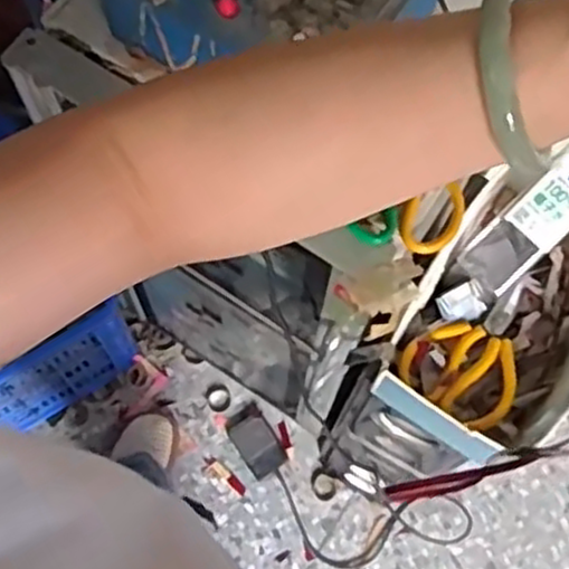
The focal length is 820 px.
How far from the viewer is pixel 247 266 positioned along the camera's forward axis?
934 millimetres

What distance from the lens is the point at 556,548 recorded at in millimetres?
1443

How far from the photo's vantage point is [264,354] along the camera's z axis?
1.497 metres

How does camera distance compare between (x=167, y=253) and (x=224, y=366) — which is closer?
(x=167, y=253)

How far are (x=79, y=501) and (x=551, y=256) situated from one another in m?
0.701

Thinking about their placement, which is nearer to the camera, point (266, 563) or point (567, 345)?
point (567, 345)

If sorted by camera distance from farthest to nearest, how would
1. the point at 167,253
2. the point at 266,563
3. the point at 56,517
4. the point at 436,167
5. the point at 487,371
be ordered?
the point at 266,563
the point at 487,371
the point at 167,253
the point at 436,167
the point at 56,517

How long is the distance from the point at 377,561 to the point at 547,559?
29.7 cm

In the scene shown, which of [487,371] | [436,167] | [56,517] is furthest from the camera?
[487,371]

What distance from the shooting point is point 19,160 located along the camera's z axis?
0.316 metres

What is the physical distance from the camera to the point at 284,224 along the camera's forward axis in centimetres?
33.2

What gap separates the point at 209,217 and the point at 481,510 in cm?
124.7

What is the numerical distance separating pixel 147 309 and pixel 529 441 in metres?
0.877

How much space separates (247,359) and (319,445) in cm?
20.0

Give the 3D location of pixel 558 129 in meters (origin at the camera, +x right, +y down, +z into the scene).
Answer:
(0.097, -0.055, 0.288)

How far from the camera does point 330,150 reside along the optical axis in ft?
1.006

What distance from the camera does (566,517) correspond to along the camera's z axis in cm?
146.0

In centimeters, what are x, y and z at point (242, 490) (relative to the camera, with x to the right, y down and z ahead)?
(-7.5, 36.1, 144.9)

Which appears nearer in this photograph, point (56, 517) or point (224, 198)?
point (56, 517)

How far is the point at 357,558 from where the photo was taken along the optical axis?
4.658 feet

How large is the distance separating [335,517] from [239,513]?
168 mm

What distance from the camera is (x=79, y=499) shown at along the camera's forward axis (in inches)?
11.26

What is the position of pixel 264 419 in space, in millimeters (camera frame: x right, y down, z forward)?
(-36, 243, 1482)
